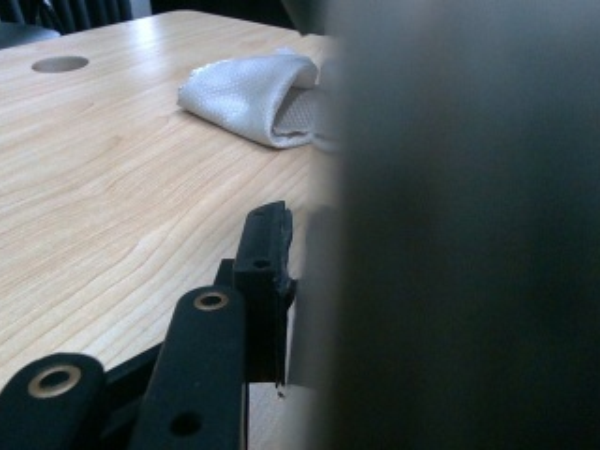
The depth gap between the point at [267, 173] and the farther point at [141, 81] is 11cm.
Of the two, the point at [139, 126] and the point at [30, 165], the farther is the point at [139, 126].
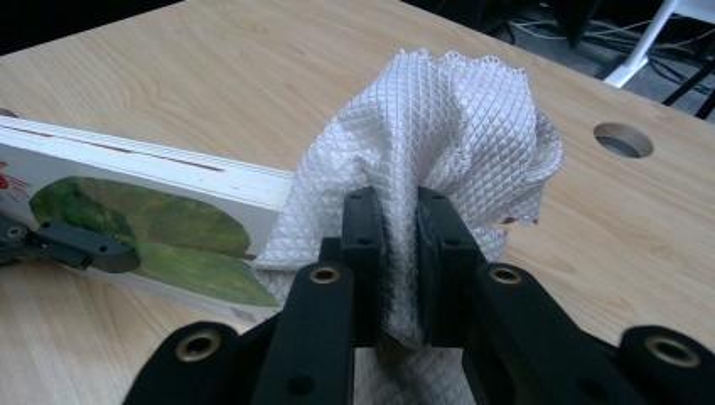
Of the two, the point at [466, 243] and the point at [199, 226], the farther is the point at [199, 226].
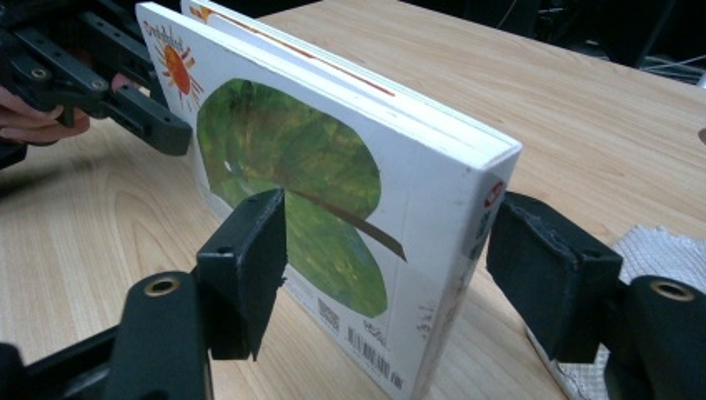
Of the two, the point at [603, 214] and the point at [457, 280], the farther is the point at [603, 214].
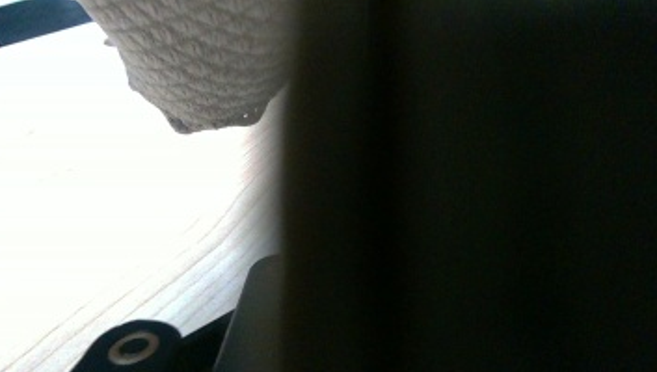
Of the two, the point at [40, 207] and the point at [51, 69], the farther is the point at [51, 69].
